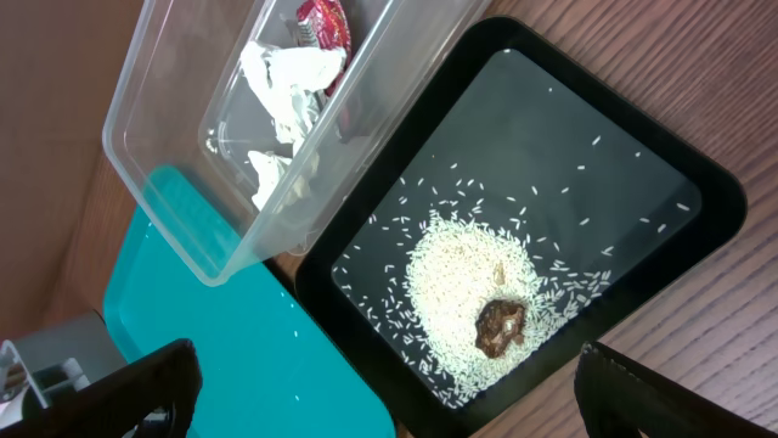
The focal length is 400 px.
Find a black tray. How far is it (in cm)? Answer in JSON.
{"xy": [706, 187], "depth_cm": 23.0}
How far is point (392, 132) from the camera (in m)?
0.31
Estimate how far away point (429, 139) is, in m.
0.31
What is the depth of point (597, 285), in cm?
26.6
